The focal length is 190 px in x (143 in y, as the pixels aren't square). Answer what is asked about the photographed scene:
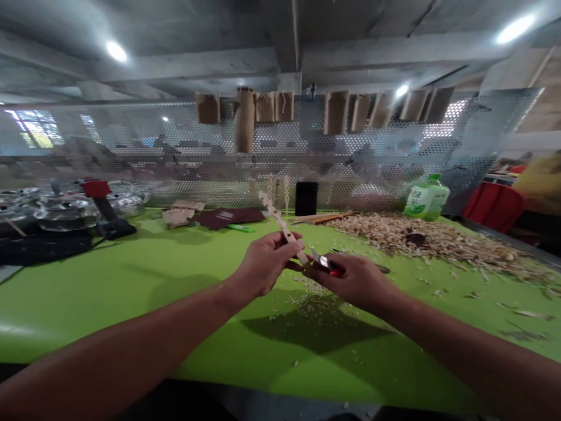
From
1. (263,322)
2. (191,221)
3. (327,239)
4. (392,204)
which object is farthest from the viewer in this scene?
(392,204)

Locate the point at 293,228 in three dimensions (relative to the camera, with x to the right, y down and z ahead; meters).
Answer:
(0.042, 0.079, 0.620)

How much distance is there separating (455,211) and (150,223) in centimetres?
115.2

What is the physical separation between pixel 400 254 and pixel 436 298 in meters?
0.150

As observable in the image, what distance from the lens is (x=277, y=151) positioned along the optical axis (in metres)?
5.375

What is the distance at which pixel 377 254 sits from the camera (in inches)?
18.29

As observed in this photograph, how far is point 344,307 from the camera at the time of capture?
1.002 ft

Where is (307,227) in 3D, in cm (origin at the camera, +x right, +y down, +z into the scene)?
(8.8, 7.5, 62.0)

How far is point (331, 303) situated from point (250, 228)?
14.28 inches

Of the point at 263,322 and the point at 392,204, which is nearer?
the point at 263,322

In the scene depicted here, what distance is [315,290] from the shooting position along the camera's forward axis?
0.341m

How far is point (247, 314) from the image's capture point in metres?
0.286

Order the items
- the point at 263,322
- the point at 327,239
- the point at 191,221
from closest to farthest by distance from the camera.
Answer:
the point at 263,322 → the point at 327,239 → the point at 191,221

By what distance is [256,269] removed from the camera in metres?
0.246

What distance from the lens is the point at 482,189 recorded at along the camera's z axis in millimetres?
1323

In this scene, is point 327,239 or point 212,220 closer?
point 327,239

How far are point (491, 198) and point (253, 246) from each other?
1.740 m

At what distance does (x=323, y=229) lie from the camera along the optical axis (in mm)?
604

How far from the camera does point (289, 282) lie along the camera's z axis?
1.186 ft

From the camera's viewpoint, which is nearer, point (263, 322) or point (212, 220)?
point (263, 322)

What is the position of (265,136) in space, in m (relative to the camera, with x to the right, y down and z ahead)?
(-0.469, -2.939, 5.630)

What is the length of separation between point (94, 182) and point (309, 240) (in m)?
0.614

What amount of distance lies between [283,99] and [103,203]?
652 millimetres
